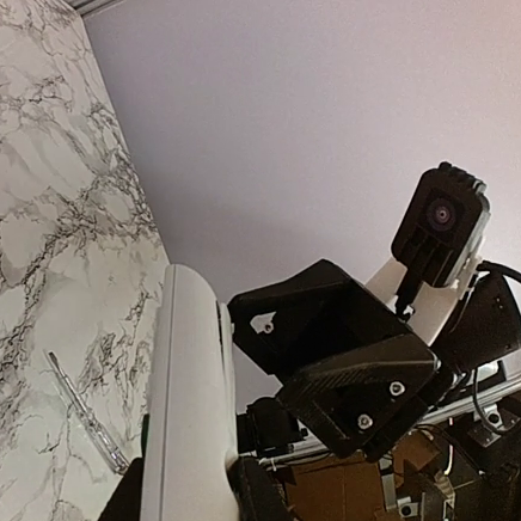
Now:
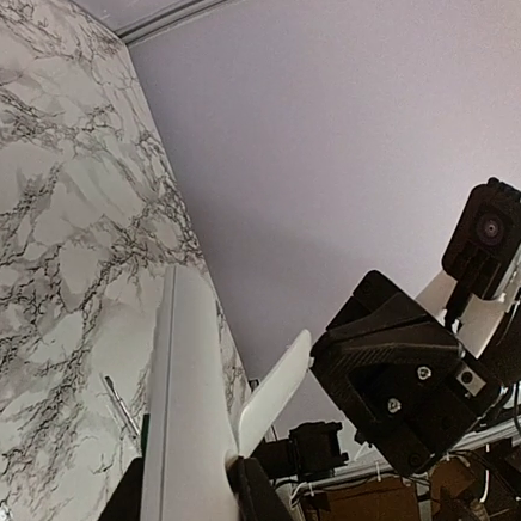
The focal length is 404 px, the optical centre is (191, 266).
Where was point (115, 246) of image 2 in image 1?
[61, 219]
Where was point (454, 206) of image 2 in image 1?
[414, 180]
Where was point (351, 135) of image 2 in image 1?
[309, 107]
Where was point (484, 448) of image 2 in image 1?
[447, 422]
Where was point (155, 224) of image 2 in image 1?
[106, 196]
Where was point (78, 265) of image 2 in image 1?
[20, 239]
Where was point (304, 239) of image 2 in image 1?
[260, 212]
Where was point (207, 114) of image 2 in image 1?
[162, 85]
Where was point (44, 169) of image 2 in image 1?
out of view
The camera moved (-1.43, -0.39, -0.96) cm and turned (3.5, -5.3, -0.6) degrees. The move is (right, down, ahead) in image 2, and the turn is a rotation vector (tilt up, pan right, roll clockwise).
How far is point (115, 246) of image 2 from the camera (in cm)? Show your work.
Same point in image 1: (61, 219)
Lens distortion: too large to triangulate
Depth ≈ 40.2 cm
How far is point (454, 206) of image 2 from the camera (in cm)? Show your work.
Same point in image 1: (414, 180)
Lens distortion: too large to triangulate
Depth ≈ 61.0 cm
